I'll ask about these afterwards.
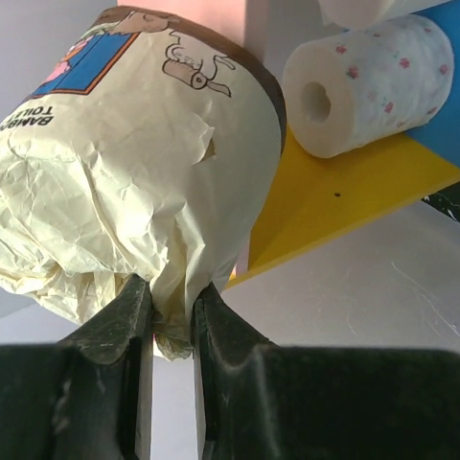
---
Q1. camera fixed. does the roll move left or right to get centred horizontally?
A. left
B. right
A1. A

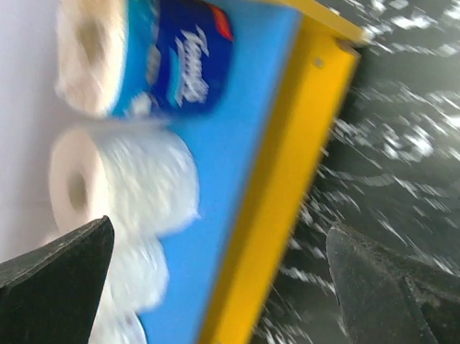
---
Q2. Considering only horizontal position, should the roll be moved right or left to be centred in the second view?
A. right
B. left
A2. A

